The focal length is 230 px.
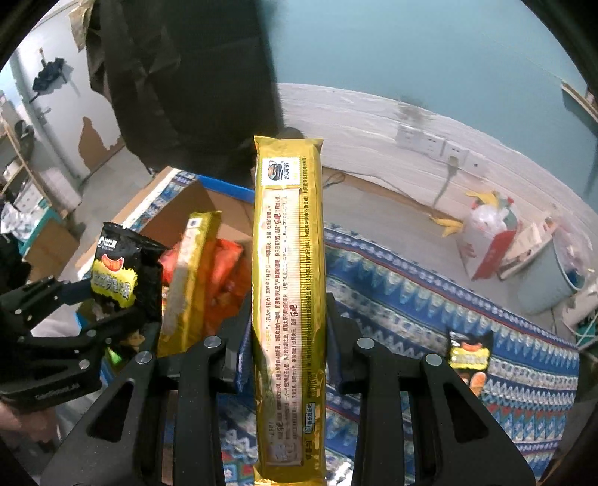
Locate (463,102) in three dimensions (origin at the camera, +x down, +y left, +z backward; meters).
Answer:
(-0.413, -0.515, -0.440)

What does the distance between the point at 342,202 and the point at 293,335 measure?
87.9 centimetres

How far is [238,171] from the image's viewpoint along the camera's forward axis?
0.885 m

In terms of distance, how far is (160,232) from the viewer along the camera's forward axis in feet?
1.067

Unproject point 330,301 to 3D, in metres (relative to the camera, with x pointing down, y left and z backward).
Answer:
(0.029, -0.020, -0.108)

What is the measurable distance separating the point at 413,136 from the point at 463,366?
2.336 feet

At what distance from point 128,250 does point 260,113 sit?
84.2 centimetres

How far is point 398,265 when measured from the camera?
0.305 m

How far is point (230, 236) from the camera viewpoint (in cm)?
40.8

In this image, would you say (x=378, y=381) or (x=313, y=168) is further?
(x=313, y=168)

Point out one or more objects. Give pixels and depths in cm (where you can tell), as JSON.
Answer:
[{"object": "box", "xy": [194, 198], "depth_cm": 36.2}, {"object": "small black snack pack", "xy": [469, 353], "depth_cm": 20.6}, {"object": "blue patterned cloth", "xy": [411, 299], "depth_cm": 28.4}, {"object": "pale bucket", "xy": [549, 277]}, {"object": "white bag", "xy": [486, 232], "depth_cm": 47.1}]

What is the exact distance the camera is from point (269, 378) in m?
0.087

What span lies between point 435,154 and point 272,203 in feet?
2.583

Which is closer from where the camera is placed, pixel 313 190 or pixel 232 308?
pixel 313 190

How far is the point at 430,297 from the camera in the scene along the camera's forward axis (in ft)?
0.912

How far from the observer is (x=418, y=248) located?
2.449 feet

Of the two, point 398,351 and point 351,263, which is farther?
point 351,263

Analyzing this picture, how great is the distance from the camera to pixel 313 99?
0.766m
